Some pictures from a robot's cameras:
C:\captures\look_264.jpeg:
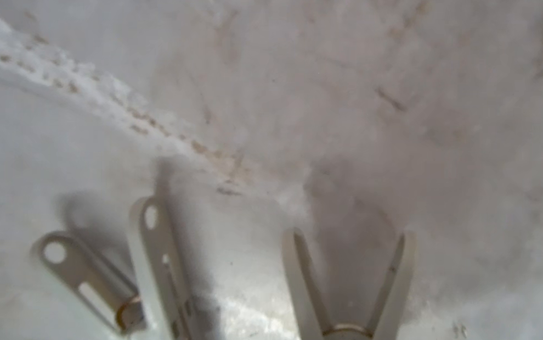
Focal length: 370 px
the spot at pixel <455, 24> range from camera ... 0.074 m.
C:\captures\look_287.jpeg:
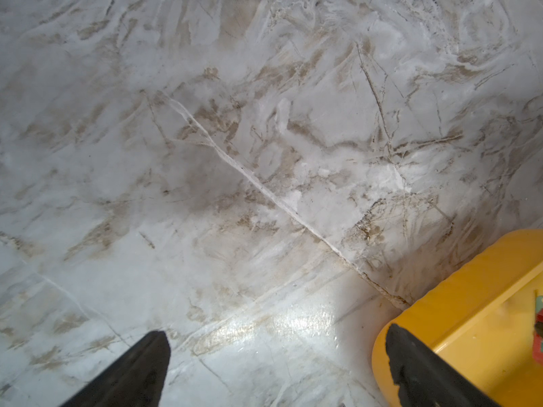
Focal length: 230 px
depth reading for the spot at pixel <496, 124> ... 0.233 m.
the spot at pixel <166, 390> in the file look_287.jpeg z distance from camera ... 0.198 m.
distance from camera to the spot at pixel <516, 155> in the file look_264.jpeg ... 0.079 m.
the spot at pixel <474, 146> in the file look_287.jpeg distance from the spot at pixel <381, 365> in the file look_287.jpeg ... 0.221 m.
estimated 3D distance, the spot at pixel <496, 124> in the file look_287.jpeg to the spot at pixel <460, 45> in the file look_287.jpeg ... 0.085 m.
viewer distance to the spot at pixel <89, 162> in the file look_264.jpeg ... 0.103 m.
